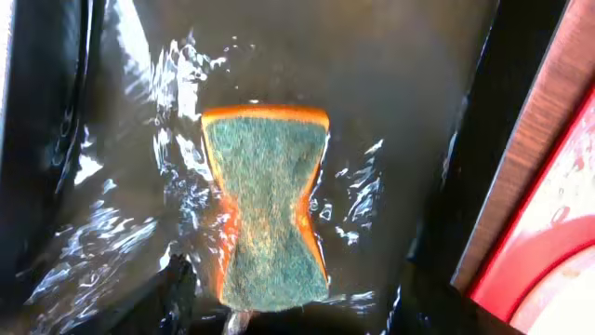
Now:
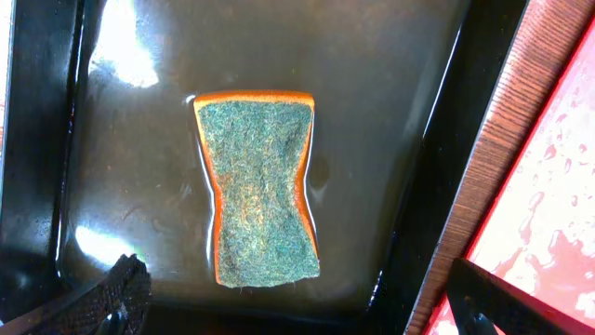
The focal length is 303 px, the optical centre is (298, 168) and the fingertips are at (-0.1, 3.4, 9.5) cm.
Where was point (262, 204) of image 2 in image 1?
[269, 226]
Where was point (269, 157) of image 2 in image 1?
[278, 177]
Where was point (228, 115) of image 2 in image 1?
[237, 132]
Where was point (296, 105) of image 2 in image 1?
[310, 125]
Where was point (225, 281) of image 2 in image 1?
[229, 301]
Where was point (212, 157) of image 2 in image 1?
[220, 175]
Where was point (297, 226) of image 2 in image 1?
[300, 245]
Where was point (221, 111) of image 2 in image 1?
[230, 128]
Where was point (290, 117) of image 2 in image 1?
[303, 137]
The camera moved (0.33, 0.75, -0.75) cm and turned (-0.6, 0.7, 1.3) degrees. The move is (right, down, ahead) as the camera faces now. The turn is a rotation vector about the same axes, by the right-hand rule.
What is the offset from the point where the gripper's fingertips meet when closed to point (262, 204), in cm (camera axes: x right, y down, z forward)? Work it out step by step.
Same point in image 1: (269, 226)
Lens distortion: small
Without the rotation = (269, 226) rotated by (0.6, -0.7, -1.3) degrees = (267, 223)
Parallax in y = 223 − 204 = 19 px
Pixels from centre = 223 − 168 = 55 px
Depth = (focal length × move down − pixels from centre × move ahead) / parallax = (303 × 0.75 − 55 × (-0.75)) / 19 = (227.25 − (-41.25)) / 19 = 268.5 / 19 = 14.1 cm
Right of the camera = (x − centre x) × depth / focal length = (262 − 298) × 14.1 / 303 = -1.7 cm
Down from the camera = (y − centre y) × depth / focal length = (204 − 168) × 14.1 / 303 = 1.7 cm
From the fingertips = (right, down, depth) − fingertips = (-1.7, 1.7, 14.1) − (-0.1, 3.4, 9.5) = (-1.6, -1.7, 4.6) cm
Is that point where the fingertips would close? no
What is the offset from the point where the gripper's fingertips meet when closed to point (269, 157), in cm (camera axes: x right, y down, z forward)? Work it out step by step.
Same point in image 1: (278, 177)
Lens distortion: small
Without the rotation = (278, 177) rotated by (0.6, -0.7, -1.3) degrees = (274, 174)
Parallax in y = 174 − 157 = 17 px
Pixels from centre = 174 − 168 = 6 px
Depth = (focal length × move down − pixels from centre × move ahead) / parallax = (303 × 0.75 − 6 × (-0.75)) / 17 = (227.25 − (-4.5)) / 17 = 231.75 / 17 = 13.6 cm
Right of the camera = (x − centre x) × depth / focal length = (269 − 298) × 13.6 / 303 = -1.3 cm
Down from the camera = (y − centre y) × depth / focal length = (157 − 168) × 13.6 / 303 = -0.5 cm
From the fingertips = (right, down, depth) − fingertips = (-1.3, -0.5, 13.6) − (-0.1, 3.4, 9.5) = (-1.2, -3.9, 4.1) cm
Is that point where the fingertips would close? no
